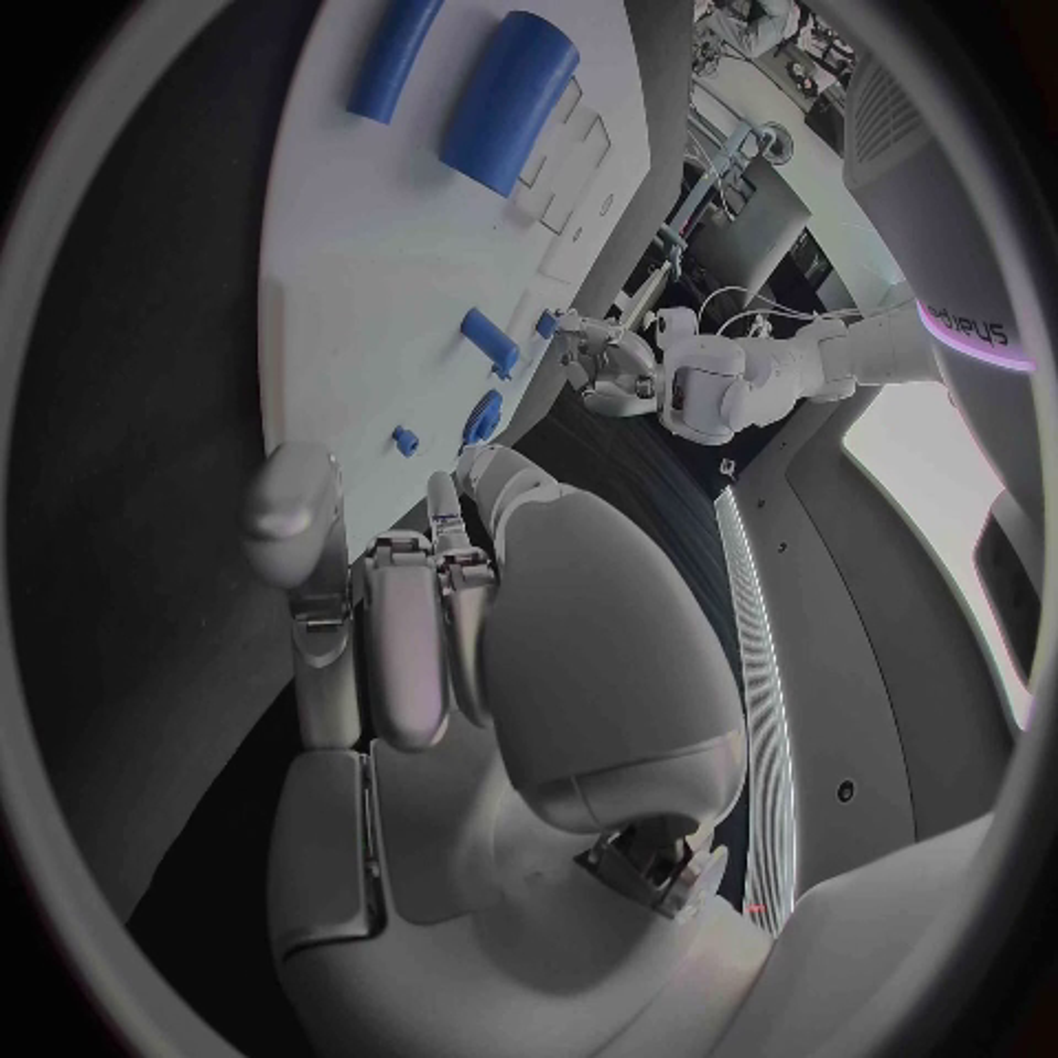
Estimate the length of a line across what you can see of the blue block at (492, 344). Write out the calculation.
Actual span ≈ 3.9 cm
Endpoints: (465, 317), (512, 364)
Span in pixels = √((512 - 465)² + (364 - 317)²) = 66 px
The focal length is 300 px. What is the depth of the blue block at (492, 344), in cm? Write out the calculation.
Distance from the camera = focal length × actual span / span in pixels = 300 × 3.9 / 66 = 17.7 cm
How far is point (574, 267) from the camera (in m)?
0.268
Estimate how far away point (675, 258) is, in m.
1.083
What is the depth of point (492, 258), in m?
0.161
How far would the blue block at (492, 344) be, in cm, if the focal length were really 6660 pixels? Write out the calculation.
Distance from the camera = focal length × actual span / span in pixels = 6660 × 3.9 / 66 = 393.5 cm
